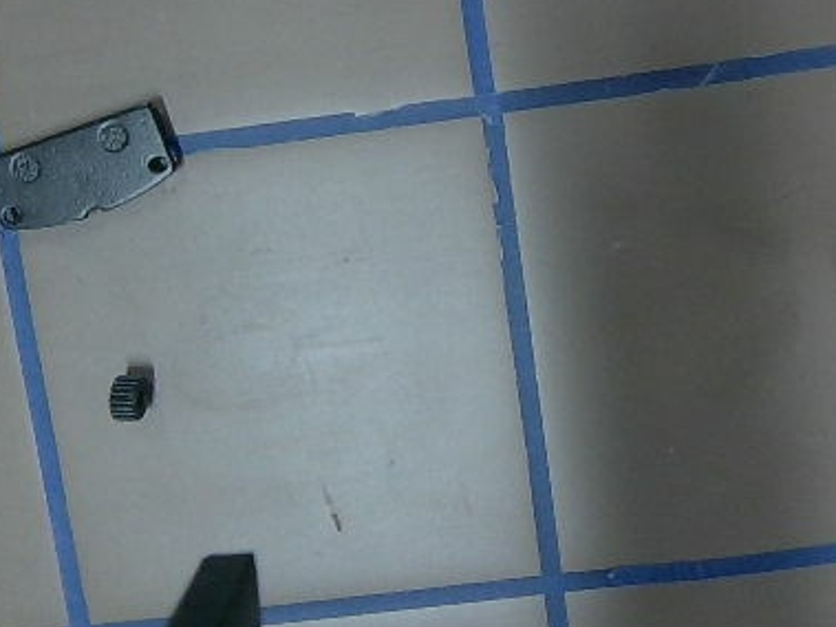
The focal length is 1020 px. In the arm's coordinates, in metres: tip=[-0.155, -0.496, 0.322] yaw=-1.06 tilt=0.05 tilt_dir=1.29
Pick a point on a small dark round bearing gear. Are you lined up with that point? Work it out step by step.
Small dark round bearing gear: at (133, 391)
Spot straight below the gripper: (538, 266)
Gap right in the picture ≈ -0.194 m
Gap up in the picture ≈ -0.055 m
Picture right, in the arm's axes = (cos(yaw), sin(yaw)) = (cos(-1.06), sin(-1.06)) = (0.489, -0.872)
Picture up, in the arm's axes = (-sin(yaw), cos(yaw)) = (0.872, 0.489)
Move = gap right × picture right + gap up × picture up = -0.194 × (0.489, -0.872) + (-0.055) × (0.872, 0.489) = (-0.143, 0.142) m
Goal = tip + move = (-0.155, -0.496) + (-0.143, 0.142) = (-0.298, -0.354) m
Length of the move = √((-0.143)² + 0.142²) = 0.202 m
Lined up (within 0.02 m)? 0.202 ≥ 0.02, so no
